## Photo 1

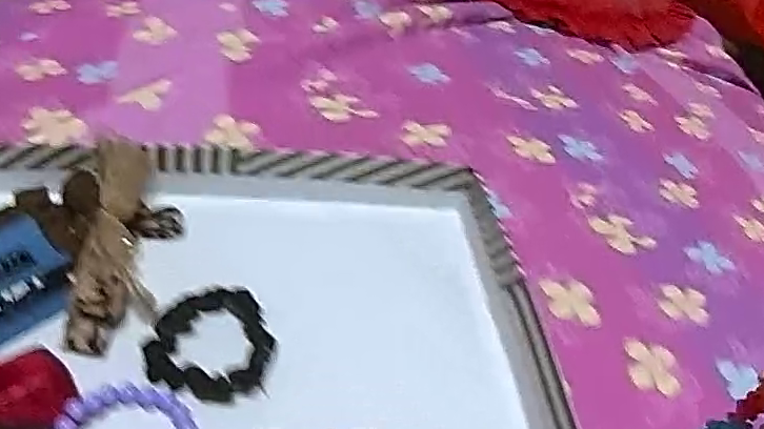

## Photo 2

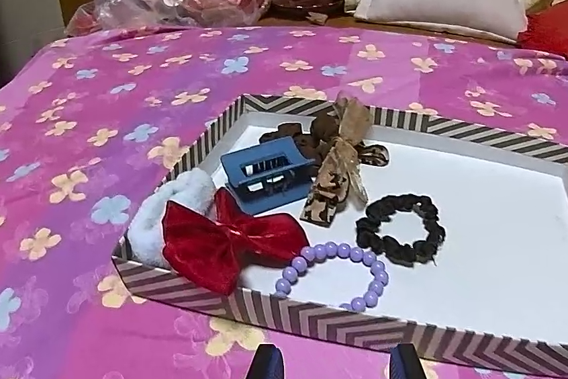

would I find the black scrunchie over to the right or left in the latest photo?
right
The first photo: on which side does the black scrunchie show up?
left
